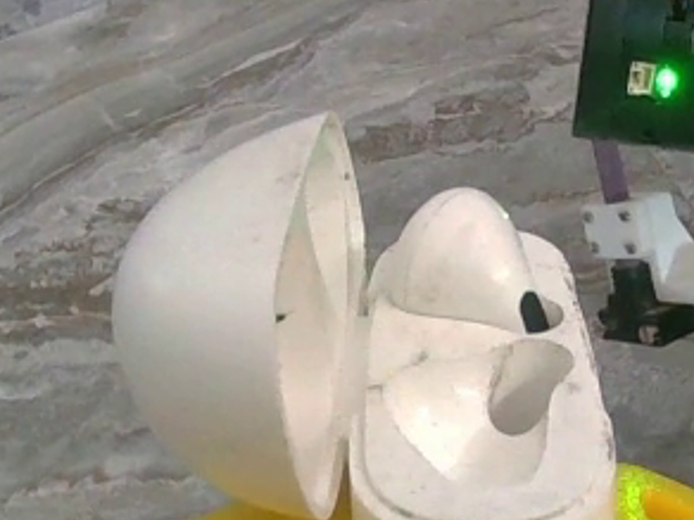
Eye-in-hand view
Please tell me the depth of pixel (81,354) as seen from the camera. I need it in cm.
Somewhere near 35.7 cm.

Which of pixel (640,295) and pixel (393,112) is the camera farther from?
It's pixel (393,112).

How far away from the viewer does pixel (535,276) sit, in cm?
Around 9.0 cm.

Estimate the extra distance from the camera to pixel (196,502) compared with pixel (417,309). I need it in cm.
About 22.4 cm further away.

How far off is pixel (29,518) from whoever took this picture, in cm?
Roughly 31.1 cm.

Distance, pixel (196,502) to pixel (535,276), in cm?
24.2 cm or so.

